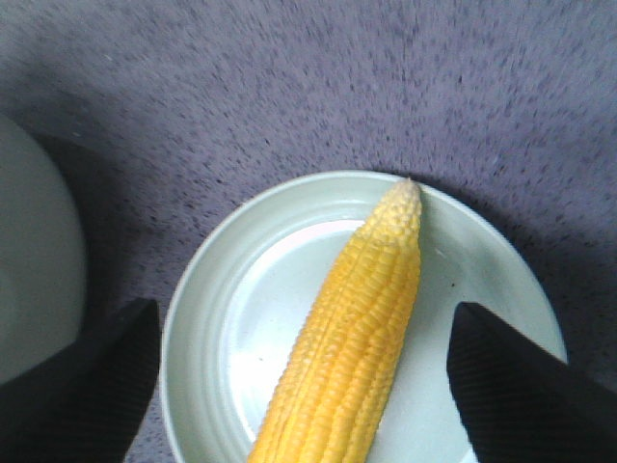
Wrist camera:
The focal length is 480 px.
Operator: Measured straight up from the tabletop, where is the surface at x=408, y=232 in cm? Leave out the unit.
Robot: 4.3
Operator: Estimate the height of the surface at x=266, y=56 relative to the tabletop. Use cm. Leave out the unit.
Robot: 0.0
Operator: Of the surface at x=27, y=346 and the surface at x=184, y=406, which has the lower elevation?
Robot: surface at x=184, y=406
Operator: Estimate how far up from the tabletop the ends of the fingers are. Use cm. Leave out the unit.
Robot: 14.5
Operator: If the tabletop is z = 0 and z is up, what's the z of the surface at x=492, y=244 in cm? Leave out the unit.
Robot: 2.8
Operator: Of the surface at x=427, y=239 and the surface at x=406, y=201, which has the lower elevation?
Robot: surface at x=427, y=239
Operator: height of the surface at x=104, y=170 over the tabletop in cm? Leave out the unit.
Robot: 0.0
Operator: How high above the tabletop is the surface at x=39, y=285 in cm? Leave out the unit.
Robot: 6.2
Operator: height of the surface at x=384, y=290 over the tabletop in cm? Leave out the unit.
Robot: 4.7
